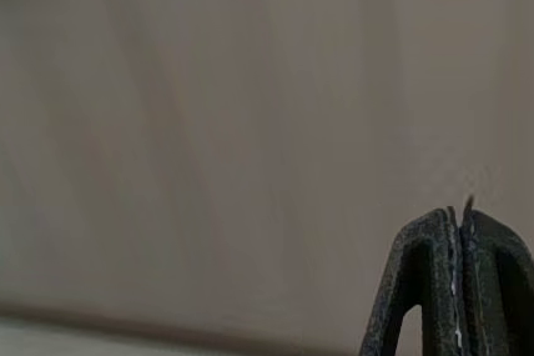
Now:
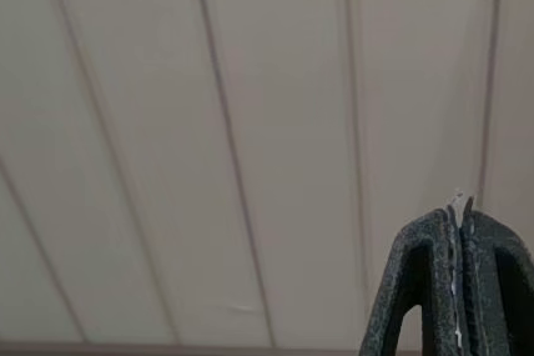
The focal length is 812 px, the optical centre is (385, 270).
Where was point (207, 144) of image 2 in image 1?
[373, 164]
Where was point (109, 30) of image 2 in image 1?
[295, 53]
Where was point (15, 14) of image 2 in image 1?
[213, 34]
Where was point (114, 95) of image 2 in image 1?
[292, 112]
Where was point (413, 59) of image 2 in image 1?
out of view
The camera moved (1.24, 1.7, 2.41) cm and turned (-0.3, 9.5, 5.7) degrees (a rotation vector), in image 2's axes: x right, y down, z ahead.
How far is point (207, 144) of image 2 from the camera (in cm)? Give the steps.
Same point in image 1: (373, 164)
Lens distortion: small
With the camera's turn undone = (373, 164) rotated by (0.3, -9.5, -5.7) degrees = (226, 166)
Shift in y = 166 - 144 = 22 px
Pixels from centre = 166 - 270 = -104 px
Depth = (focal length · move down - pixels from centre · move ahead) / shift = (812 · 1.7 - (-104) · 2.41) / 22 = (1380.4 - (-250.64)) / 22 = 1631.04 / 22 = 74.1 cm
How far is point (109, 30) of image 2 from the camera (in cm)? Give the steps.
Same point in image 1: (295, 53)
Lens distortion: small
With the camera's turn undone = (295, 53) rotated by (0.3, -9.5, -5.7) degrees = (132, 58)
Shift in y = 58 - 30 = 28 px
Pixels from centre = 58 - 270 = -212 px
Depth = (focal length · move down - pixels from centre · move ahead) / shift = (812 · 1.7 - (-212) · 2.41) / 28 = (1380.4 - (-510.92)) / 28 = 1891.32 / 28 = 67.5 cm
